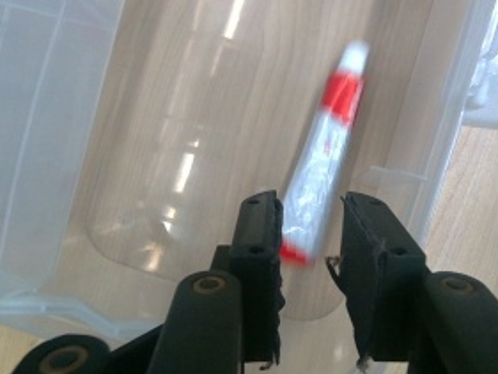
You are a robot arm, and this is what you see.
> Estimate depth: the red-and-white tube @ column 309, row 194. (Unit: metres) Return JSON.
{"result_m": 0.226}
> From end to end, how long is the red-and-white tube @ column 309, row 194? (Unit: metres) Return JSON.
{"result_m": 0.136}
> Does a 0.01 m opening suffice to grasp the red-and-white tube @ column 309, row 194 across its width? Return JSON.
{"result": false}
